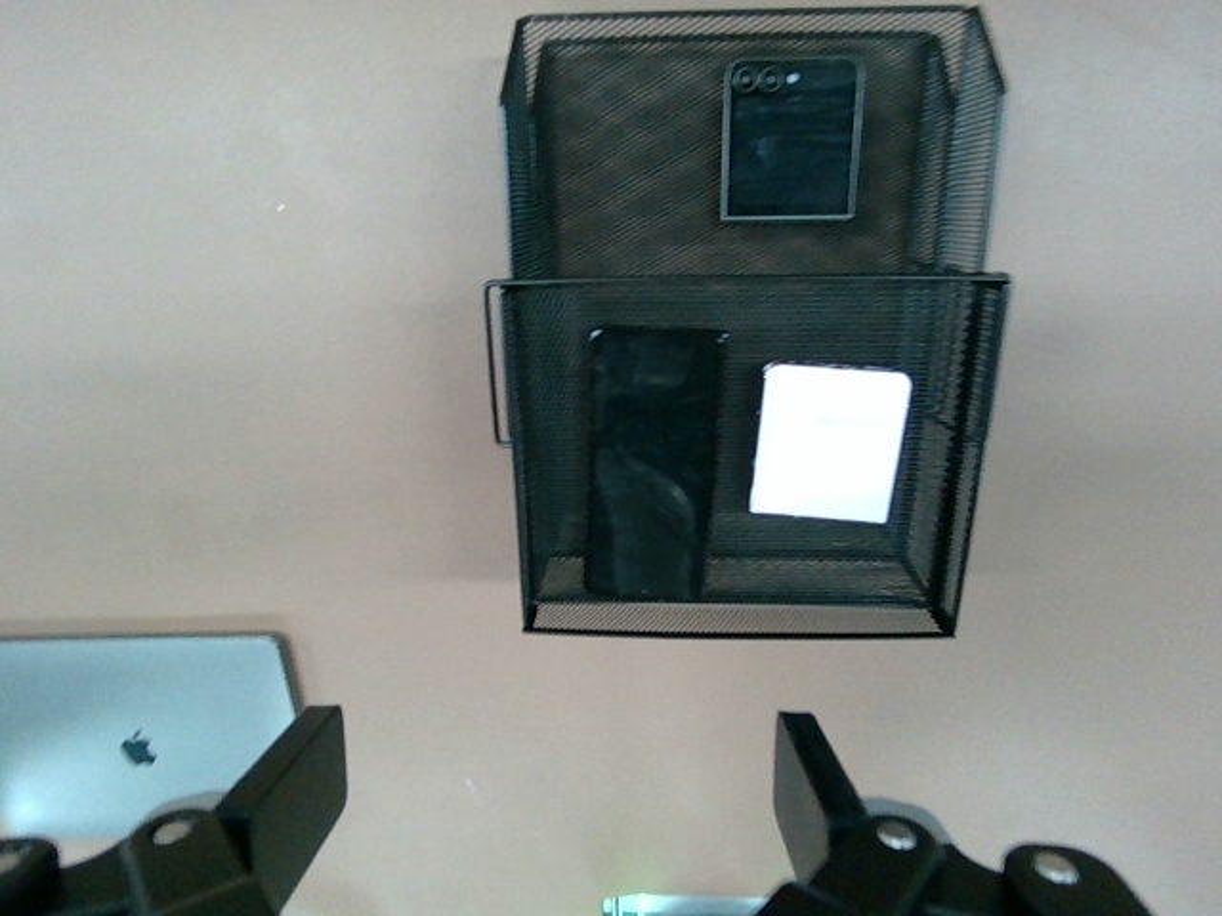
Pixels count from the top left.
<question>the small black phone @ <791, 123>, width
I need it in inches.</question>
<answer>2.9</answer>
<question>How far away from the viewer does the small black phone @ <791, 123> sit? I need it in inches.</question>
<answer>15.6</answer>
